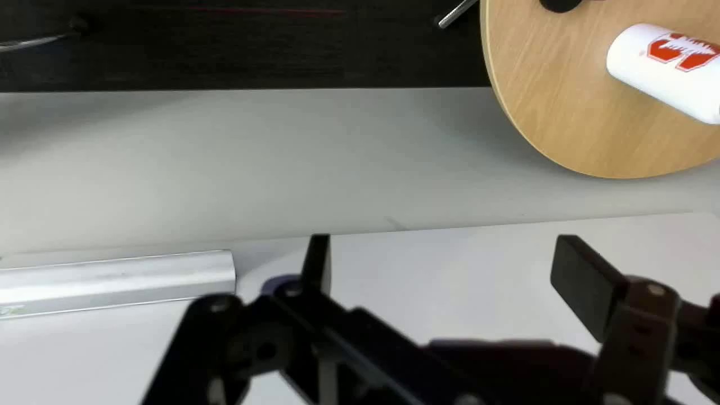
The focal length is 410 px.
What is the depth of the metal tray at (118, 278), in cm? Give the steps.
Real span ≈ 6.1 cm
Opposite edges: (114, 259), (118, 305)
Span in pixels = √((118 - 114)² + (305 - 259)²) = 46 px
Depth = focal length × real span / span in pixels = 410 × 6.1 / 46 = 54.4 cm
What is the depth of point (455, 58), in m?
1.377
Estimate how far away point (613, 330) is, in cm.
9.2
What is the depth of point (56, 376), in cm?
47.9
